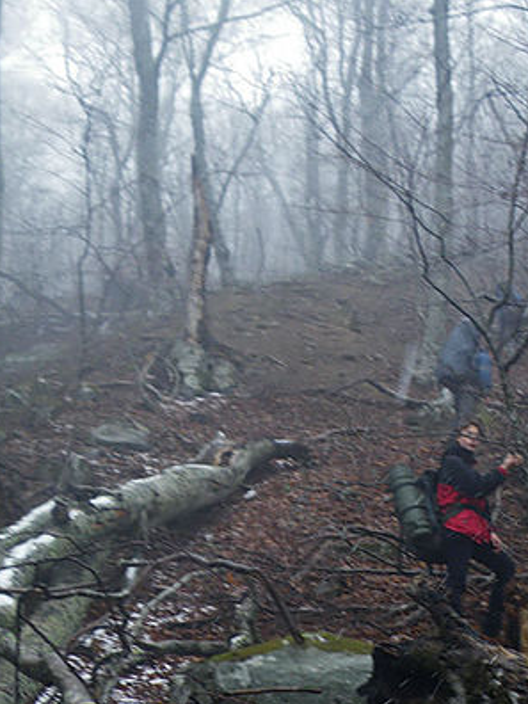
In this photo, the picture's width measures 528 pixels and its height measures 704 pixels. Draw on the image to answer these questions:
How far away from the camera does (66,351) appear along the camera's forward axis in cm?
1916

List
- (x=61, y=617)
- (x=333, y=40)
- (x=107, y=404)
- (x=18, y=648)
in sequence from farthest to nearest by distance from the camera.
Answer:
(x=333, y=40) > (x=107, y=404) > (x=61, y=617) > (x=18, y=648)

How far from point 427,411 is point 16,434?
18.6 feet

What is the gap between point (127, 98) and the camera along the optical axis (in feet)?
129

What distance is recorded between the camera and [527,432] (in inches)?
324

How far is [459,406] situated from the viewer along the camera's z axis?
1161 centimetres

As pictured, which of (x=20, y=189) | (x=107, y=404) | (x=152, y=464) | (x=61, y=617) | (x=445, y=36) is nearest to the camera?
(x=61, y=617)

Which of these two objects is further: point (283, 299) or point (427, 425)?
point (283, 299)

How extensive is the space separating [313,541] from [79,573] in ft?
7.74

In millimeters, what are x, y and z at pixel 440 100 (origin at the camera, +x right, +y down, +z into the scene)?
(2927, -4029, 16191)

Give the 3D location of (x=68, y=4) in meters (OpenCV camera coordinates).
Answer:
(-7.66, -13.53, 41.73)

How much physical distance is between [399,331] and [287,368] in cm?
406

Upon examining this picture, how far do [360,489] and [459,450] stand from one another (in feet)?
9.99

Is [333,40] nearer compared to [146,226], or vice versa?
[146,226]

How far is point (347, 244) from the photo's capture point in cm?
3362

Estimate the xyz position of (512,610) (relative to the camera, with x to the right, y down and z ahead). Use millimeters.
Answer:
(2180, 2250, 7817)

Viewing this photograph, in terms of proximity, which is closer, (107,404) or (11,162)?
(107,404)

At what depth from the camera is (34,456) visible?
11.8 meters

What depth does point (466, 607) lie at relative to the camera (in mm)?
8068

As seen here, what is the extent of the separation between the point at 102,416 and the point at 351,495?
4845 mm

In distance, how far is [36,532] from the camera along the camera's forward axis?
7.73 meters

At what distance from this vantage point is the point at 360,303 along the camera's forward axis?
22017 millimetres

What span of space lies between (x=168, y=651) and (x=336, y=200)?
28.6 meters
